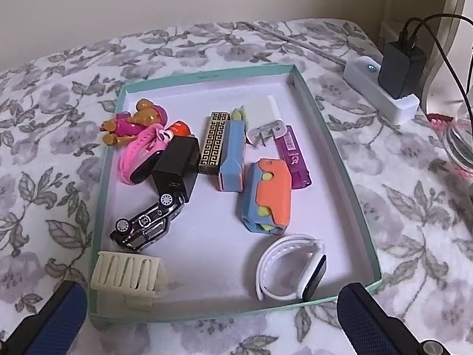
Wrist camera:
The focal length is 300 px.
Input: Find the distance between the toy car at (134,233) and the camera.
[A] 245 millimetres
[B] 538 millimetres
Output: A
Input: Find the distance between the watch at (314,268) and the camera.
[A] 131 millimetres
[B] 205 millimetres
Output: B
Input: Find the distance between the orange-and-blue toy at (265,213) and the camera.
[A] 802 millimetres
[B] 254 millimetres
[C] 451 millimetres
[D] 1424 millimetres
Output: B
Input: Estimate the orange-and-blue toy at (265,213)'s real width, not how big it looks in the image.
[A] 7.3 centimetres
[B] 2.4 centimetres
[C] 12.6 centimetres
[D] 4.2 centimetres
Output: D
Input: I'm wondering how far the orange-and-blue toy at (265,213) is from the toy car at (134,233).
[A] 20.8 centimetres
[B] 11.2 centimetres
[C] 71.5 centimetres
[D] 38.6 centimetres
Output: B
